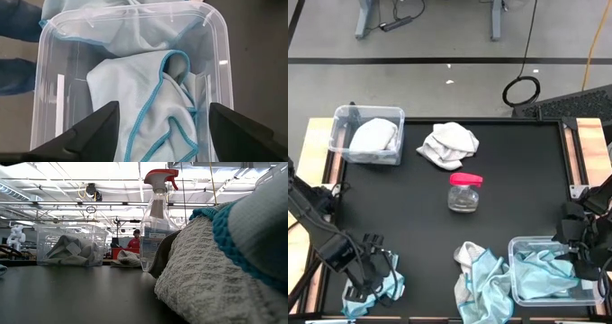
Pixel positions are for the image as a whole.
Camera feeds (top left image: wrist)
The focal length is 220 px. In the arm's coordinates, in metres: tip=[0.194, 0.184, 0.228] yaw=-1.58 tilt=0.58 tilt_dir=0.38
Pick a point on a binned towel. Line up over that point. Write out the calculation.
Binned towel: pixel (145, 117)
Where the gripper would land: (185, 110)
Gap right in the image ≈ -0.045 m
Gap up in the image ≈ -0.007 m
Image right, in the arm's axes = (cos(yaw), sin(yaw)) = (cos(-1.58), sin(-1.58)) = (-0.009, -1.000)
Image up, in the arm's axes = (-sin(yaw), cos(yaw)) = (1.000, -0.009)
Move = gap right · image right + gap up · image up = -0.045 · (-0.009, -1.000) + (-0.007) · (1.000, -0.009) = (-0.007, 0.045) m
New position = tip + move = (0.194, 0.184) + (-0.007, 0.045) = (0.187, 0.229) m
Length of the move = √((-0.007)² + 0.045²) = 0.046 m
Lined up before the move (within 0.02 m)? 0.046 ≥ 0.02, so no
